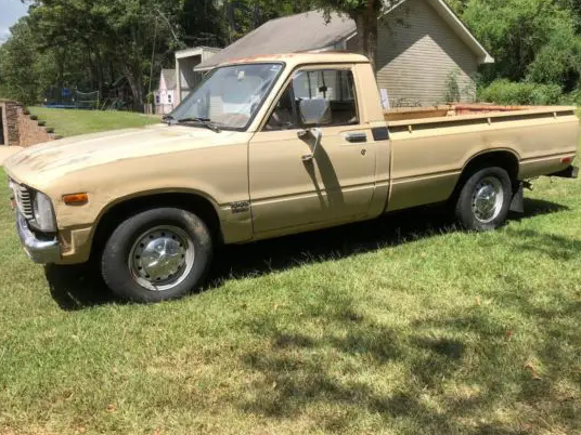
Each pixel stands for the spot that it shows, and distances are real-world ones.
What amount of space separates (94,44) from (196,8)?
8.70 m

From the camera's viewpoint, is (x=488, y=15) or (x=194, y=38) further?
(x=194, y=38)

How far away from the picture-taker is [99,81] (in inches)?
2272

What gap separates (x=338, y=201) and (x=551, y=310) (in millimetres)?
1878

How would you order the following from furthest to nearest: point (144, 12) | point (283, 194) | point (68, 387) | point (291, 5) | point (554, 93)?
point (144, 12) > point (554, 93) > point (291, 5) > point (283, 194) > point (68, 387)

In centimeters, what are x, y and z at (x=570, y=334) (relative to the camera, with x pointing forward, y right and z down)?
(392, 180, 75)

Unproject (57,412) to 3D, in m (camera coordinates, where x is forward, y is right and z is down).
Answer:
(3.18, -1.20, 1.01)

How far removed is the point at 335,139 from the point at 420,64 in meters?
20.1

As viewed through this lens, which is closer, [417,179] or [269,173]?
[269,173]

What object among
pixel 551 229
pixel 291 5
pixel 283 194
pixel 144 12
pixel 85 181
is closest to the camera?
pixel 85 181

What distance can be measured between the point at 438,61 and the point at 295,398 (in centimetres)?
2323

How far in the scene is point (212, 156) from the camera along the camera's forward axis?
4.59 metres

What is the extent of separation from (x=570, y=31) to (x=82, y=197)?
90.8ft

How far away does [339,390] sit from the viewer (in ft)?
10.9

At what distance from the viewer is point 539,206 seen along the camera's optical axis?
25.1 ft

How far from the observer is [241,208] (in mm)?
4782

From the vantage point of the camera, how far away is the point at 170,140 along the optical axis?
464cm

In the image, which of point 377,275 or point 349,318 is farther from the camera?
point 377,275

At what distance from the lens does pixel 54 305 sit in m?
4.67

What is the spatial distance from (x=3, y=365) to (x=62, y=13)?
4462 cm

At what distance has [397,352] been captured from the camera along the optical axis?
3727mm

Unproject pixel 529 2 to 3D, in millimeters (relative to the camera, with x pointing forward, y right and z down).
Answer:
(27374, 10789, -9713)

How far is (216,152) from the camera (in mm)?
4603
